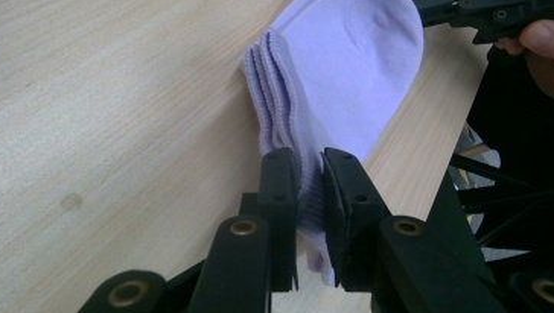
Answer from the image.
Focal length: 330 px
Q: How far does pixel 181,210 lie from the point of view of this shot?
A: 133 millimetres
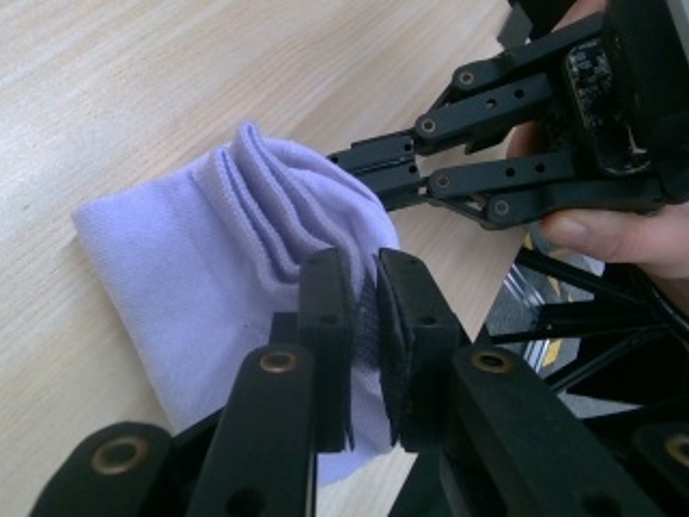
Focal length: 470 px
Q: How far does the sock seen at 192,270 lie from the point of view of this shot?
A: 127 millimetres
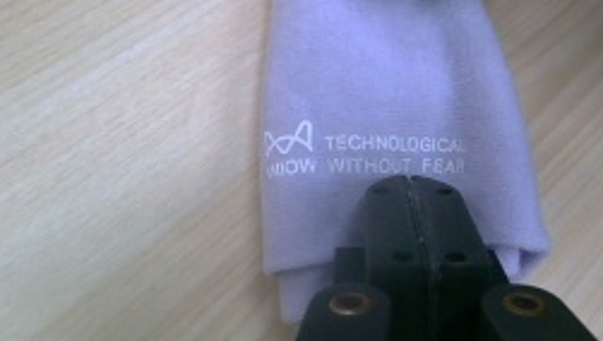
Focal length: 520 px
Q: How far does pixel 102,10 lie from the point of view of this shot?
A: 117 millimetres
